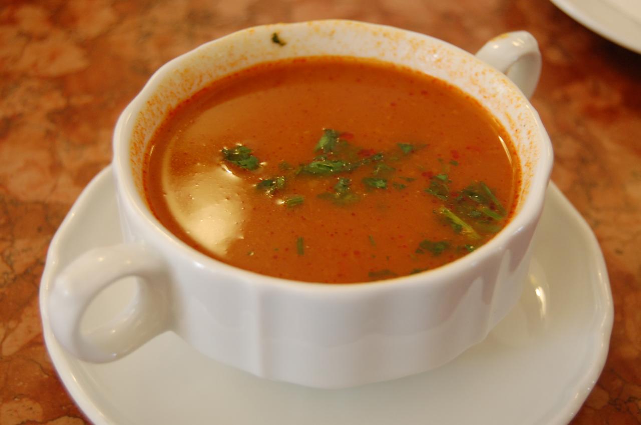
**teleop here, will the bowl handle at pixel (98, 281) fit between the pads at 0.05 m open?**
Yes.

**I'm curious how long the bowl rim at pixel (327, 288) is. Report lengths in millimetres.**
112 mm.

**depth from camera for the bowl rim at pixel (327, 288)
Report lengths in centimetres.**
26.4 cm.

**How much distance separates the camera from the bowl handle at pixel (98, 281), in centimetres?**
26.4 cm.

